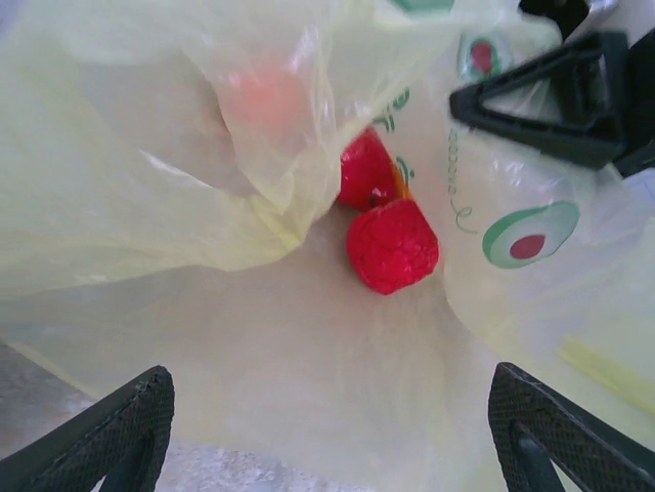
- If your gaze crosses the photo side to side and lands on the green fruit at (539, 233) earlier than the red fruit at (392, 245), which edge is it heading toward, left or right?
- left
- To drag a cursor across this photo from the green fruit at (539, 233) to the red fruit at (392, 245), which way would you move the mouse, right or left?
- left
